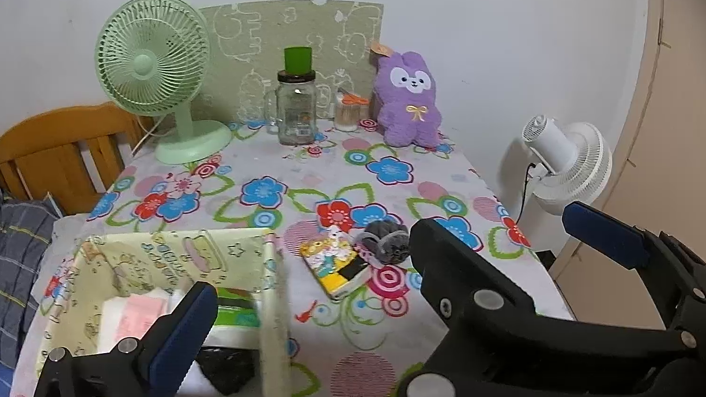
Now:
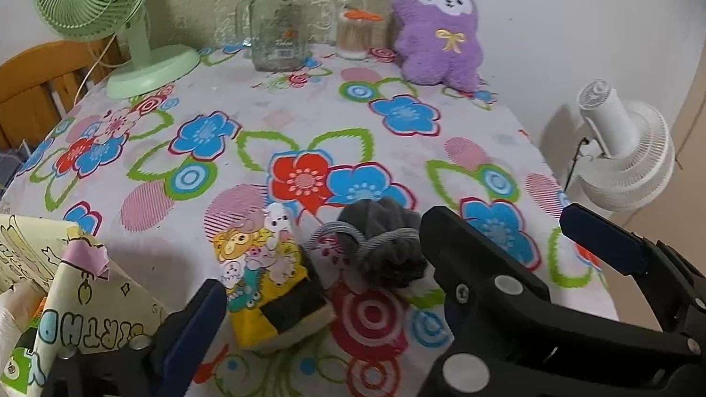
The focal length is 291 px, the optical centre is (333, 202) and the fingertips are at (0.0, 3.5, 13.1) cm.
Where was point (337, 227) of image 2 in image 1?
[363, 235]
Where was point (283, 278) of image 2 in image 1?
[345, 257]
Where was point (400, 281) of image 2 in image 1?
[400, 255]
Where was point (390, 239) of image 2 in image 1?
[393, 236]
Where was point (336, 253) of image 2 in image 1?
[364, 251]
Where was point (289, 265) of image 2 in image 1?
[347, 251]
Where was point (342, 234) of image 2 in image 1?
[366, 238]
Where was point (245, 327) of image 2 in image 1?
[330, 282]
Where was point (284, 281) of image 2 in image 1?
[346, 259]
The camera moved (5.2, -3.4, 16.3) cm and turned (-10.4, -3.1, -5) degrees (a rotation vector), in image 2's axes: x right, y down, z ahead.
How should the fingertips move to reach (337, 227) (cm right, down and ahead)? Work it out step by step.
Match in image 1: (363, 235)
Lens distortion: small
Corrected for the turn = (363, 235) rotated by (10.4, 3.1, 5) degrees = (378, 185)
Disparity in y = 185 - 227 = -42 px
Pixels from centre = 185 - 202 = -17 px
Depth = (focal length × move down - pixels from centre × move ahead) / disparity = (291 × (-3.4) - (-17) × 16.3) / (-42) = (-989.4 - (-277.1)) / (-42) = -712.3 / (-42) = 17.0 cm
Right of the camera = (x - centre x) × depth / focal length = (337 - 333) × 17.0 / 291 = 0.2 cm
Down from the camera = (y - centre y) × depth / focal length = (227 - 202) × 17.0 / 291 = 1.5 cm
Offset = (right, down, depth) - fingertips = (0.2, 1.5, 17.0) - (0.0, 3.5, 13.1) = (0.2, -2.0, 3.9) cm
Would closing now pinch that exact spot? no
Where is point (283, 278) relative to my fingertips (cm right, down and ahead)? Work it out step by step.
Match in image 1: (345, 257)
Lens distortion: small
Corrected for the turn = (345, 257) rotated by (10.4, 3.1, 5) degrees = (358, 205)
Disparity in x = 358 - 283 = 75 px
Pixels from centre = 358 - 333 = 25 px
Depth = (focal length × move right - pixels from centre × move ahead) / disparity = (291 × 5.2 - 25 × 16.3) / 75 = (1513.2 - 407.5) / 75 = 1105.7 / 75 = 14.7 cm
Right of the camera ≈ -2.6 cm
Down from the camera ≈ 4.0 cm
Offset = (right, down, depth) - fingertips = (-2.6, 4.0, 14.7) - (0.0, 3.5, 13.1) = (-2.6, 0.5, 1.6) cm
Would closing now pinch that exact spot? maybe
